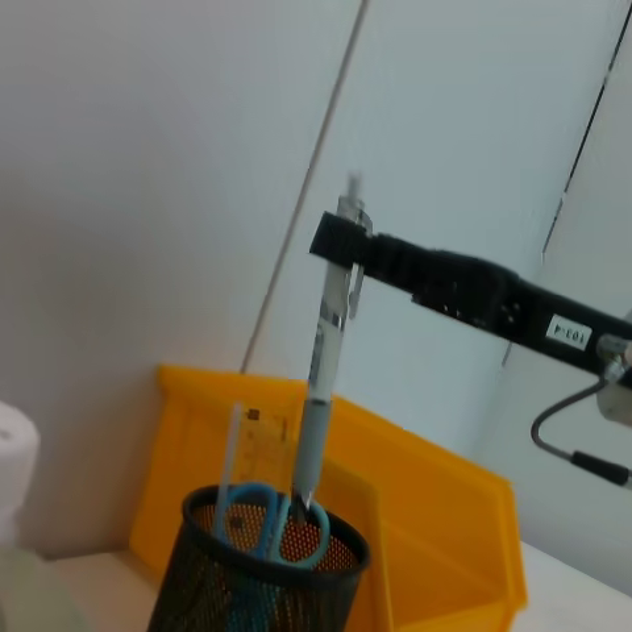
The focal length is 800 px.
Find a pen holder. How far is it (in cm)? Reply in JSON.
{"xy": [219, 589], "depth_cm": 30.2}
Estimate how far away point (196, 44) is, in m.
0.434
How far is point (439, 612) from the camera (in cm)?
49.0
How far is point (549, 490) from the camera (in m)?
0.848
